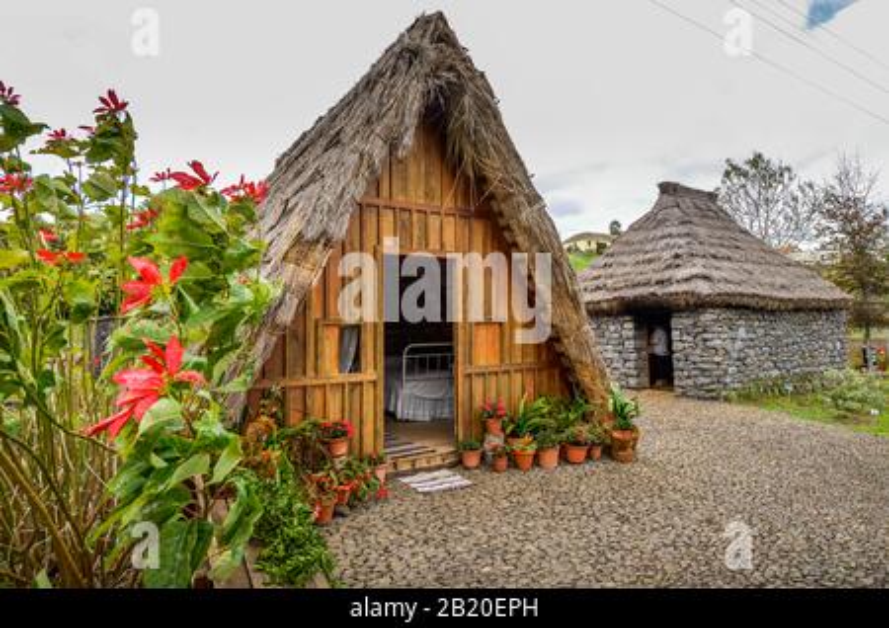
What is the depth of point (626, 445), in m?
5.31
